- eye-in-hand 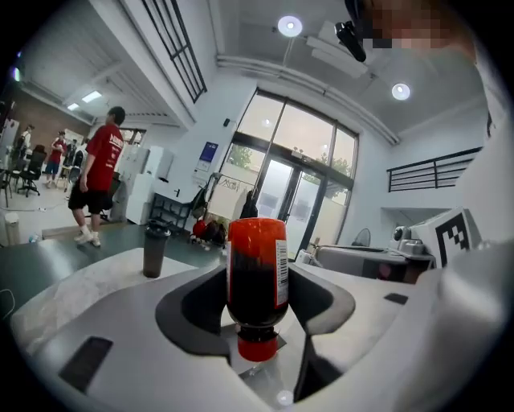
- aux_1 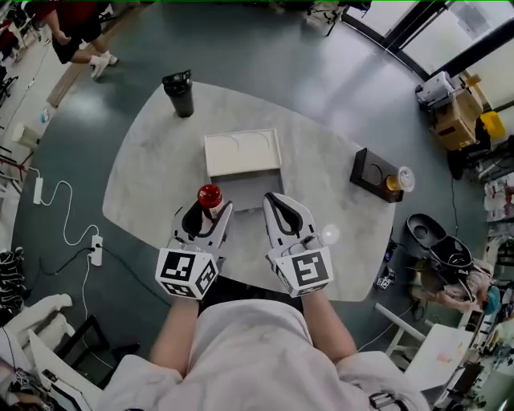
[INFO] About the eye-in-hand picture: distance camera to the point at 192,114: 2.16 meters
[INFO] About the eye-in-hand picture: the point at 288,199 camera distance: 2.92 meters
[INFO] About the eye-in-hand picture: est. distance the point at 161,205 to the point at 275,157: 2.94 meters
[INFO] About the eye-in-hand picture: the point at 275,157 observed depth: 2.89 meters
